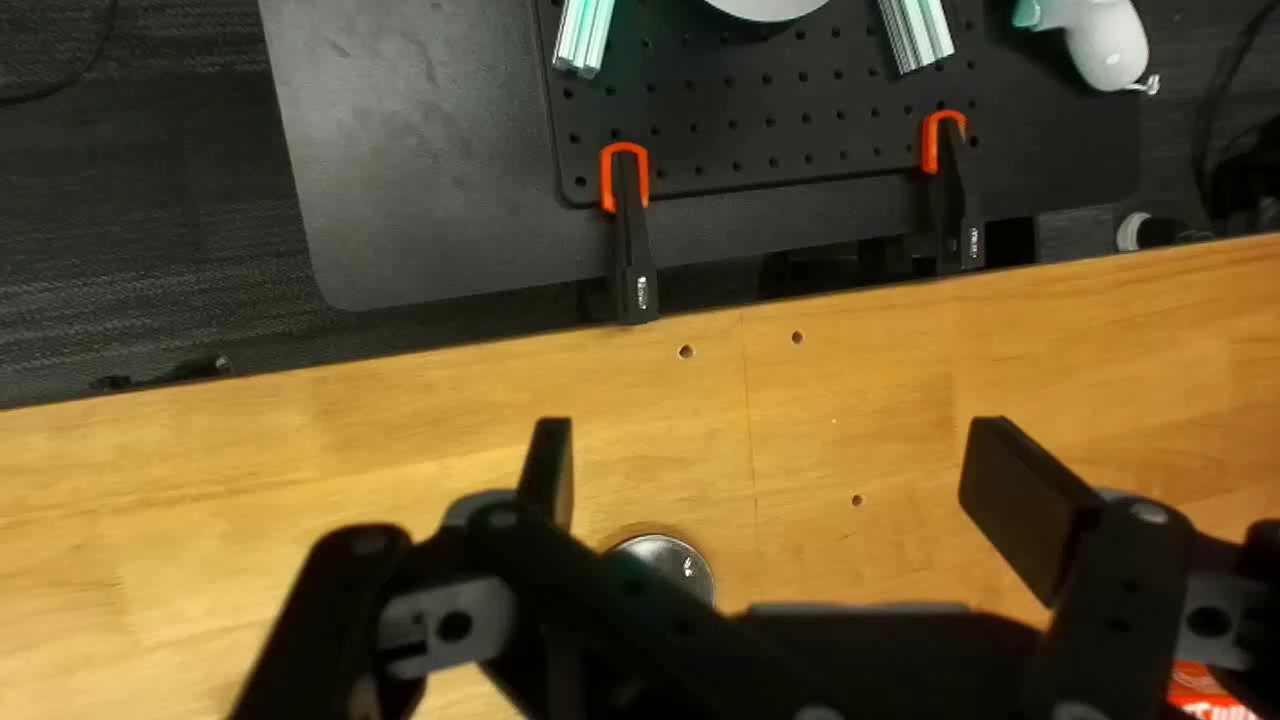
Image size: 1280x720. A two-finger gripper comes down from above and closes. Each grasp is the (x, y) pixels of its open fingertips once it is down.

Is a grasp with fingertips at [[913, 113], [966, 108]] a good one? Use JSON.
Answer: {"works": false, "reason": "slips"}

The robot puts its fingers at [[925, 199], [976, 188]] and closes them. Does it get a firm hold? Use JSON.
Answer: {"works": true}

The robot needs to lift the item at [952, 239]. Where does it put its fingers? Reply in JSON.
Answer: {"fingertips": [[906, 191], [983, 174]]}

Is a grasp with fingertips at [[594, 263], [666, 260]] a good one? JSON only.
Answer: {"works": true}

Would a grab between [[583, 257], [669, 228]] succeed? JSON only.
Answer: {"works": true}

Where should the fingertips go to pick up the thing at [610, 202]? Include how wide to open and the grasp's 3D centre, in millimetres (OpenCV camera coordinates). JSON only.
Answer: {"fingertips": [[596, 232], [658, 232]], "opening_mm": 40, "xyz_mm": [-9, -83, 463]}

